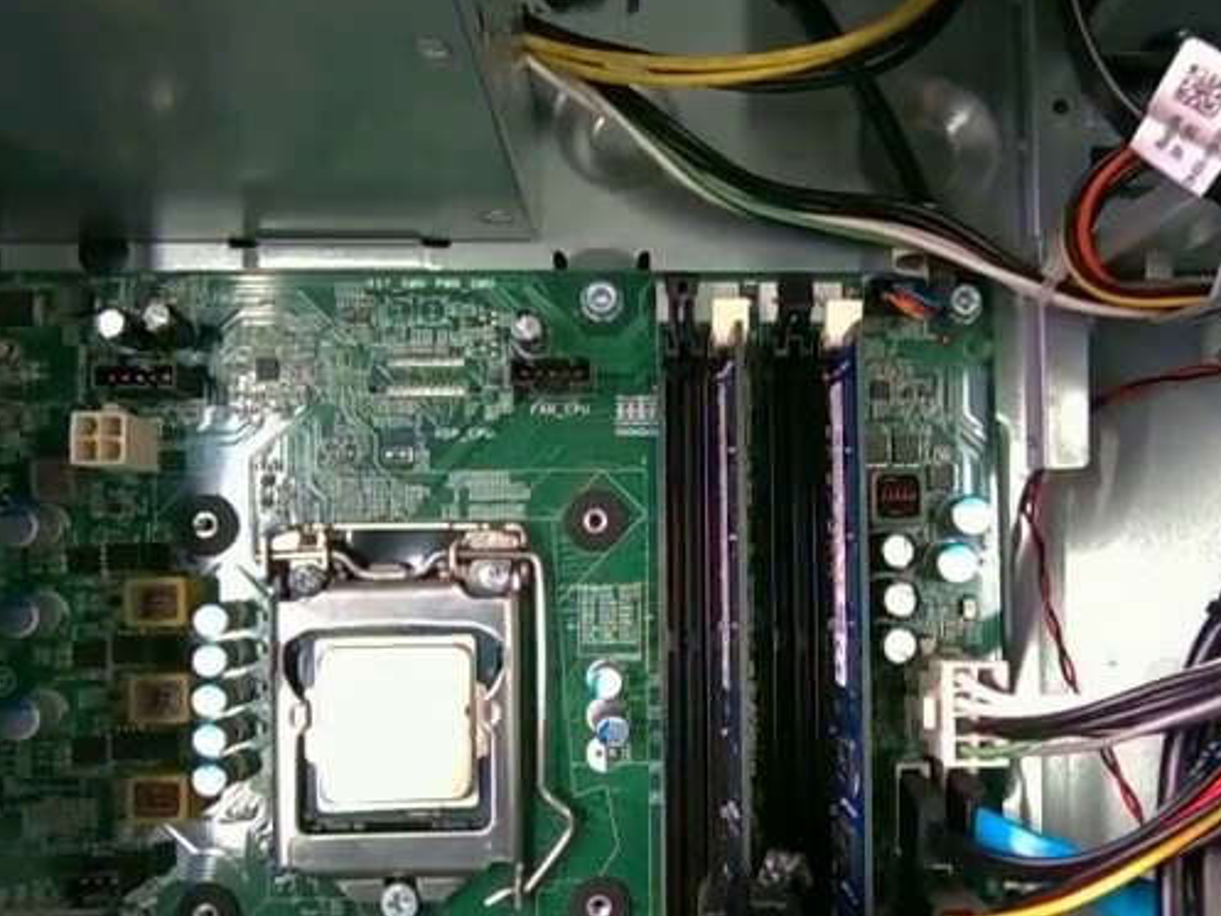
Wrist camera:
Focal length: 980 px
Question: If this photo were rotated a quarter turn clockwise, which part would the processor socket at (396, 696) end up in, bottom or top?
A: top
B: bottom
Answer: A

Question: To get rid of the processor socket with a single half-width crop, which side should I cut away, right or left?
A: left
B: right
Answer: A

